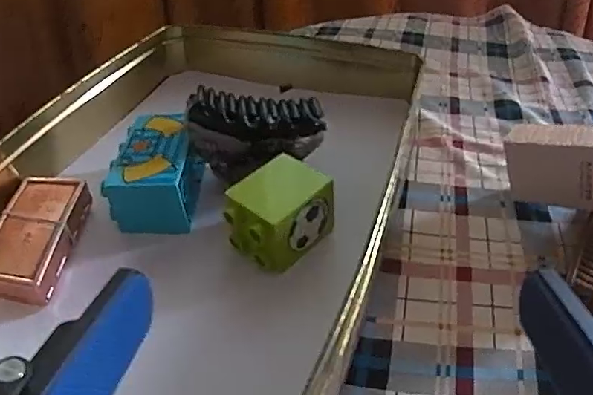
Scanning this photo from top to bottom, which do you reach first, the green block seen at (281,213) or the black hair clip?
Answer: the black hair clip
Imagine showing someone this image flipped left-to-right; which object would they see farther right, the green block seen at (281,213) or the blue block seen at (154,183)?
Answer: the blue block
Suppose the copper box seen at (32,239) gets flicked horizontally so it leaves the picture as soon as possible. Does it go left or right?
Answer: left
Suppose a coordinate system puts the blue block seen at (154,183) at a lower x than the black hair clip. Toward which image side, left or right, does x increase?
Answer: right
